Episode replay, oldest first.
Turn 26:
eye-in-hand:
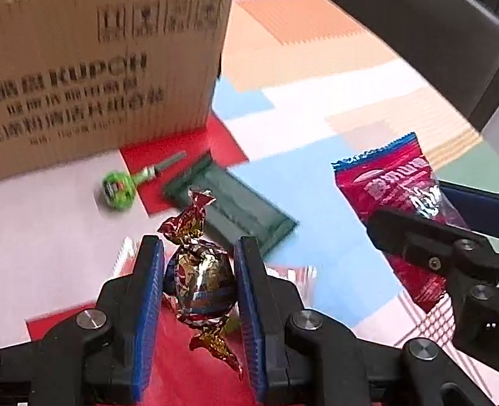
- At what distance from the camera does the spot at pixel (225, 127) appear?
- 13.3in.
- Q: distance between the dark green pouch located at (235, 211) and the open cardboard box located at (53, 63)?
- 6.2in.
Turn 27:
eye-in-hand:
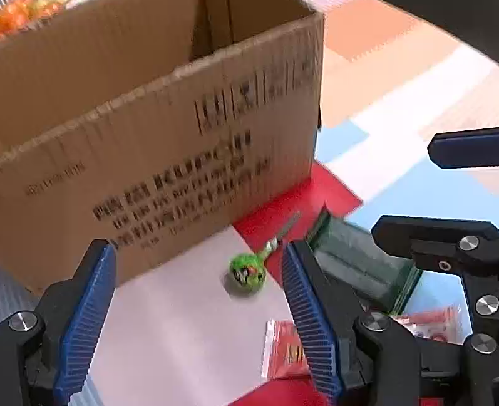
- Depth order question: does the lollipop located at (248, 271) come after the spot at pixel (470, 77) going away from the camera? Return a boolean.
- False
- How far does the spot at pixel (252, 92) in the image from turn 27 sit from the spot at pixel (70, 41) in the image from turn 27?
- 6.3in.
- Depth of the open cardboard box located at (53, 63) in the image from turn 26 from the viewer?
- 7.7in.
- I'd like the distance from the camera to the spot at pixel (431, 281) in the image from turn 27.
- 10.1in.
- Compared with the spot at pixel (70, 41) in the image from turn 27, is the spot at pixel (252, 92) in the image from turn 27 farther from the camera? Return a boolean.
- False
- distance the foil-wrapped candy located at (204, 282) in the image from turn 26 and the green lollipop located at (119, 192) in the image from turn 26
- 6.4in.
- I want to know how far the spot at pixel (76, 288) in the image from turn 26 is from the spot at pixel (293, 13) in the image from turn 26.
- 18.0in.
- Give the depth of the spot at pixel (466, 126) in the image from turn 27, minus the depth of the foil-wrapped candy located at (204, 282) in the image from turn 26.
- 9.3in.
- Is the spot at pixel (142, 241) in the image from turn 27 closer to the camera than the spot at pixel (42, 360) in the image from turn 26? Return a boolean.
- False
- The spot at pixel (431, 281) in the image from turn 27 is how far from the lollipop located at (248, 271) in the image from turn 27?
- 5.3in.
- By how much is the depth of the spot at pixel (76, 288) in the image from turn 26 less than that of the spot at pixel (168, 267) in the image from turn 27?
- 2.1in.
